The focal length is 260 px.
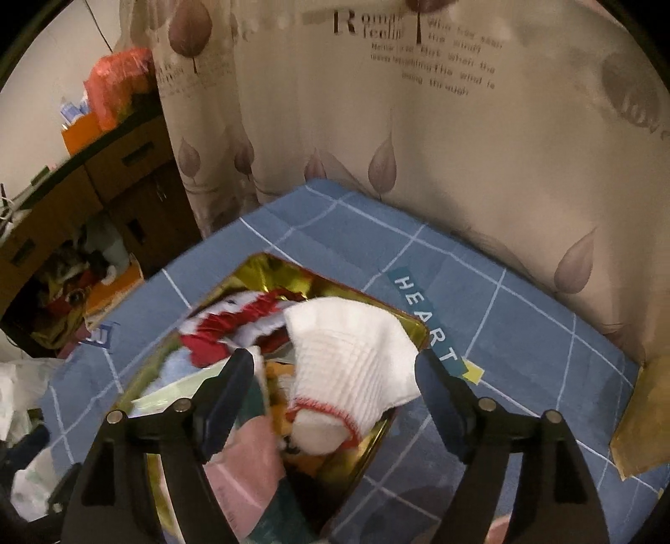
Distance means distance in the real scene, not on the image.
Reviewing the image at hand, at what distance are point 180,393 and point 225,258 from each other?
205mm

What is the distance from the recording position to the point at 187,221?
2.370 ft

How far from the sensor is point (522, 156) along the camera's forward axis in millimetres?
185

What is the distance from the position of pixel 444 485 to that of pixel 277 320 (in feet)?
0.606

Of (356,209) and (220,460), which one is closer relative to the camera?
(220,460)

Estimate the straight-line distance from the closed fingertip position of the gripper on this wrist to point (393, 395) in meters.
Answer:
0.045

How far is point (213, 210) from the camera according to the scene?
0.577 metres

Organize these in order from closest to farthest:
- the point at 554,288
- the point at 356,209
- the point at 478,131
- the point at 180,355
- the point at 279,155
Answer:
1. the point at 180,355
2. the point at 478,131
3. the point at 554,288
4. the point at 356,209
5. the point at 279,155

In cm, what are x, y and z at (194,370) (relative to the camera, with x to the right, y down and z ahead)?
(-10.7, 6.6, 16.9)

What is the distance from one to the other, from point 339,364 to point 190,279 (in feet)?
0.771

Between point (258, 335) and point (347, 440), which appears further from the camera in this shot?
point (258, 335)

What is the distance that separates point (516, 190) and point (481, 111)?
9.1cm

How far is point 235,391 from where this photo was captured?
8.5 centimetres

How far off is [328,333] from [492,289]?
22.5 centimetres

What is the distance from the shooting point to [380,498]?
13.9 centimetres

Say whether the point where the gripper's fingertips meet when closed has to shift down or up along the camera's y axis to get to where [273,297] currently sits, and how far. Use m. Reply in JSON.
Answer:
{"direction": "up", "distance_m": 0.026}

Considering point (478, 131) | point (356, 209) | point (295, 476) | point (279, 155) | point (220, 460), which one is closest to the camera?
point (220, 460)

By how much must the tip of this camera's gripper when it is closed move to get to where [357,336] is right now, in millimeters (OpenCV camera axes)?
(12, -8, 10)

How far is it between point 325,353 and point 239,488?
0.277ft

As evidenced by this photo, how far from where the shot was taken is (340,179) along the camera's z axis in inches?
15.82

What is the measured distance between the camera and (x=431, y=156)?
0.261 meters

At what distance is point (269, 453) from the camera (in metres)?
0.106

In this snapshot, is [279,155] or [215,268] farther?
[279,155]

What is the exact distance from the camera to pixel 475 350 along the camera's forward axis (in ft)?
0.714

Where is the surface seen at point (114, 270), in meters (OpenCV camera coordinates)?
(-0.783, -0.051, 0.671)

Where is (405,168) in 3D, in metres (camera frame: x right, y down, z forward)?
(0.092, -0.149, 0.300)

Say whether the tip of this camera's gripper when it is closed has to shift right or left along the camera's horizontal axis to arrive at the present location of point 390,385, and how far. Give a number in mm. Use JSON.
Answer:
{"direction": "right", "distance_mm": 32}
